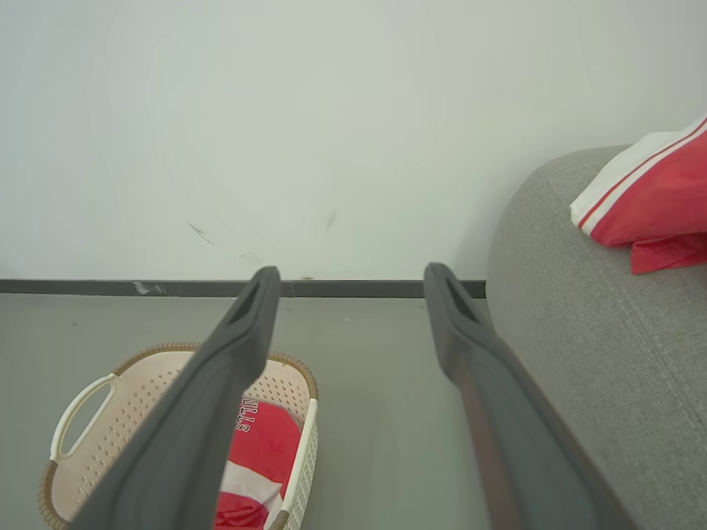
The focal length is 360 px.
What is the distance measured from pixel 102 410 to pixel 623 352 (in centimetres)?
54.4

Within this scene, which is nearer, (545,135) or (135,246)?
(545,135)

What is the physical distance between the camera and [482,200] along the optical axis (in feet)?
1.847

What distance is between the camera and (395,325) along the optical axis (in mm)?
681

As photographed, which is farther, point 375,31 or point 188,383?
point 375,31

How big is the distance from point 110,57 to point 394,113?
39.2cm

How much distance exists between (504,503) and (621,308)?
0.879 ft

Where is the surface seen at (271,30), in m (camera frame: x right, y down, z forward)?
(-0.099, -0.285, 0.433)

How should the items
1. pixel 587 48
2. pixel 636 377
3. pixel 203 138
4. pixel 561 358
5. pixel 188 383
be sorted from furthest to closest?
1. pixel 203 138
2. pixel 587 48
3. pixel 561 358
4. pixel 636 377
5. pixel 188 383

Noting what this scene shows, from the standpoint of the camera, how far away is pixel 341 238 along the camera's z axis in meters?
0.642

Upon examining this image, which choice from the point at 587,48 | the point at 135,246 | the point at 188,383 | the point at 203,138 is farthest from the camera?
the point at 135,246

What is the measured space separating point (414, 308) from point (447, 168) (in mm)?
281

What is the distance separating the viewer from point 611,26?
401 mm

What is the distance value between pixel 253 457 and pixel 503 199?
1.657 feet

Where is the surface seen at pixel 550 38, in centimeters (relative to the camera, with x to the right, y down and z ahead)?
(22.1, -25.4, 41.5)

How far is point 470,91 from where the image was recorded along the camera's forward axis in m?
0.461

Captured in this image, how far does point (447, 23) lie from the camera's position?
41.4 centimetres

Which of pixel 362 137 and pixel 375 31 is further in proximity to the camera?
pixel 362 137

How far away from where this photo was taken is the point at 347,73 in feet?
1.510

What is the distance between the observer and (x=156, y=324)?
0.729m

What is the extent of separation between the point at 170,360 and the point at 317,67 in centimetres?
44.2

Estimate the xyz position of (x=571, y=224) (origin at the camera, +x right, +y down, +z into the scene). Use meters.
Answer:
(0.198, -0.037, 0.345)

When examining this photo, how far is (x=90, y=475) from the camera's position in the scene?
0.405 m
